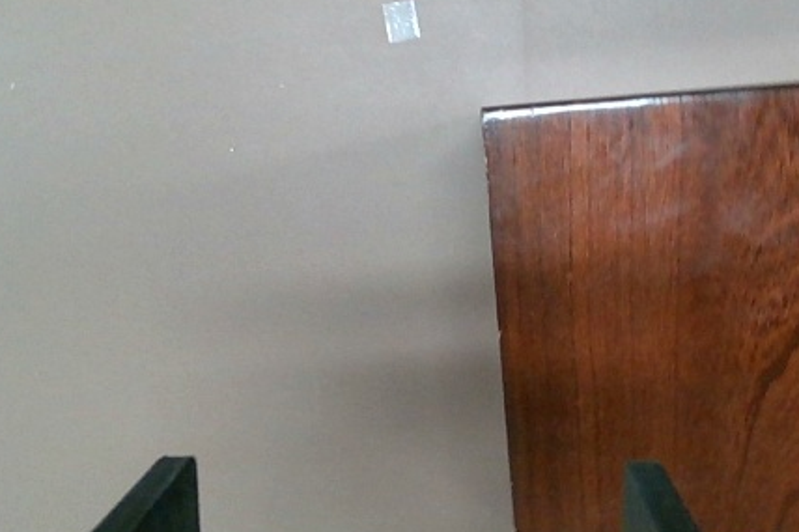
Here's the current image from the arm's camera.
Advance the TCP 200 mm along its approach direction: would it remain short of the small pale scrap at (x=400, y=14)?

yes

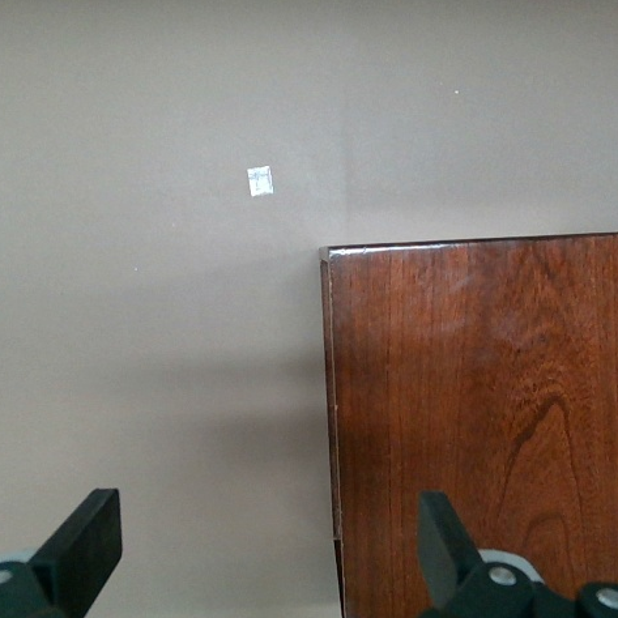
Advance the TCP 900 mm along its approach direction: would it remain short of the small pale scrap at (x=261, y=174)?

no

